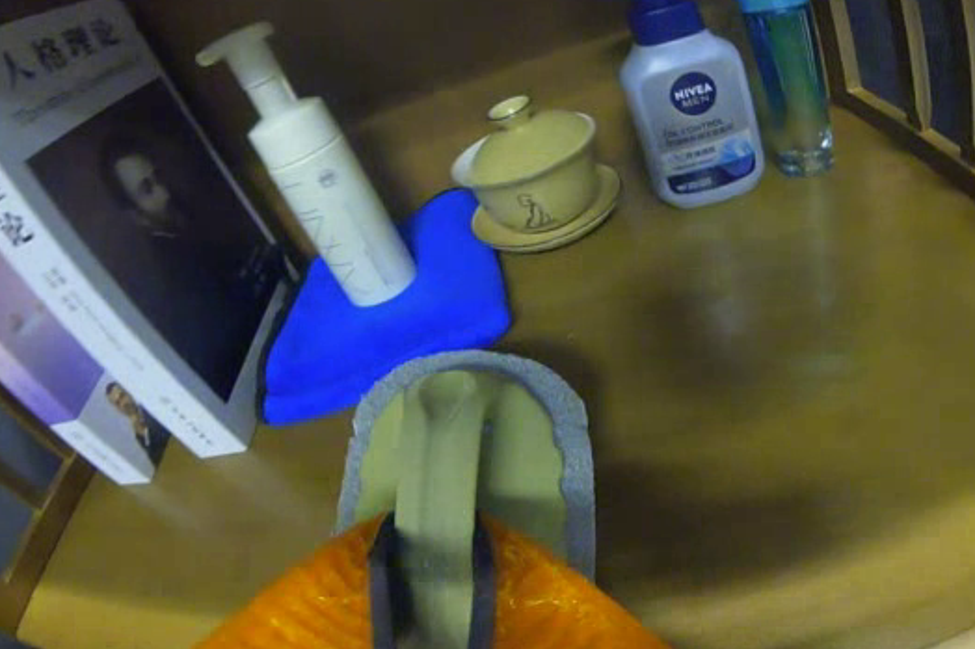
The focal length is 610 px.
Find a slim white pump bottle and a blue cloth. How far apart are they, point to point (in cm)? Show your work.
Slim white pump bottle: at (296, 140), depth ≈ 28.1 cm
Blue cloth: at (347, 341), depth ≈ 29.4 cm
Offset across the image ≈ 11.4 cm
Depth offset = 29.4 − 28.1 = 1.3 cm
Distance = √(offset across the image² + depth offset²) = √(11.4² + 1.3²) = 11.5 cm
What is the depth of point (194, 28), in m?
0.341
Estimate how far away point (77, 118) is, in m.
0.245
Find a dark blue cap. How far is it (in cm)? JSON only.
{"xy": [661, 15], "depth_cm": 24.9}
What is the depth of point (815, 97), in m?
0.262
